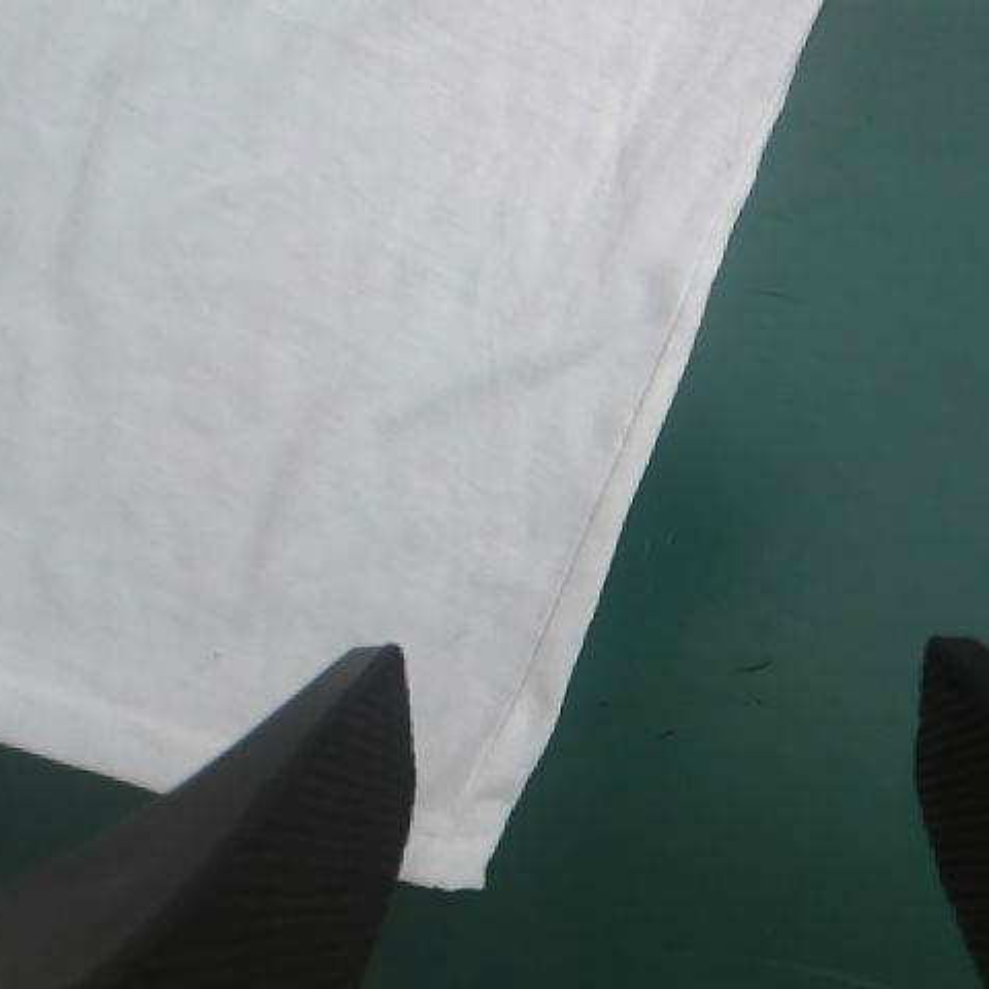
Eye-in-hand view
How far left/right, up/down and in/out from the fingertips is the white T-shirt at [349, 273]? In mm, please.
Left: 82 mm, up: 19 mm, forward: 173 mm
